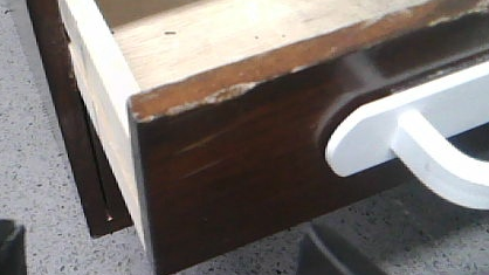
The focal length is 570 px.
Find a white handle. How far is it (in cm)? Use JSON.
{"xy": [408, 124], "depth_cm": 16.2}
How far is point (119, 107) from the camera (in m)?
0.151
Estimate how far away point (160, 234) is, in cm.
16.6
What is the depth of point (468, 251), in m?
0.307
